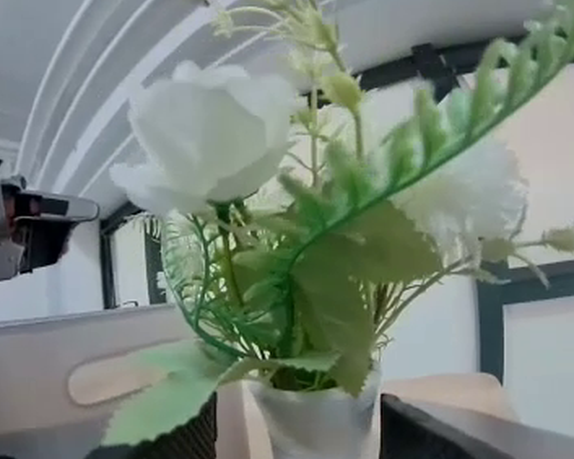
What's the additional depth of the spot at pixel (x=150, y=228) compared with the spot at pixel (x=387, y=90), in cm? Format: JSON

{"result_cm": 58.3}

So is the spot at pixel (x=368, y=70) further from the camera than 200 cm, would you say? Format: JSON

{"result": false}

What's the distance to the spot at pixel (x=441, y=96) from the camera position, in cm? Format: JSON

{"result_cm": 71.8}

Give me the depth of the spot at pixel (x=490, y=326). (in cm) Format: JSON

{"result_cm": 55.1}

